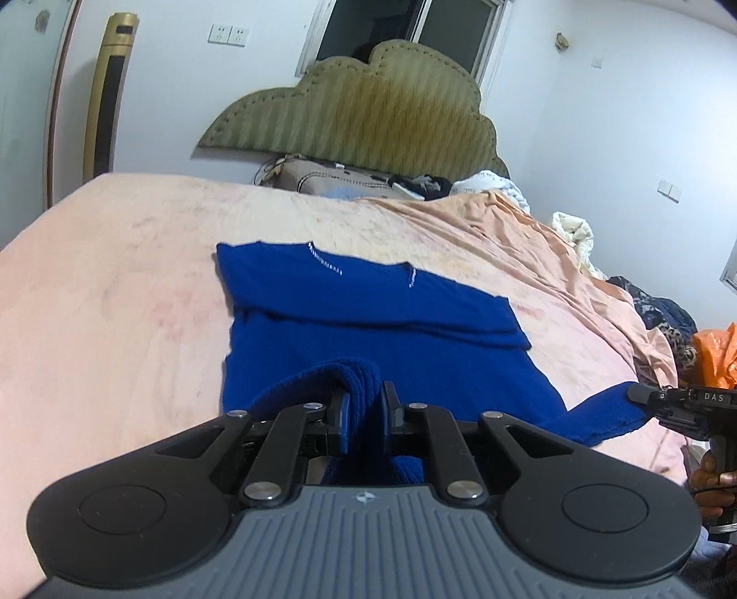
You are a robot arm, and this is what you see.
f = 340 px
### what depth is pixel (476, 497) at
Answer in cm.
5.6

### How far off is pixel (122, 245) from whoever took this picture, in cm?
40.5

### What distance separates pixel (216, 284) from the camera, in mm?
402

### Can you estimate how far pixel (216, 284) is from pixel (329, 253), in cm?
22.0

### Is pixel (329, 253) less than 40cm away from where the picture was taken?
No.

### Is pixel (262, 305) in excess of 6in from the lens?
Yes.

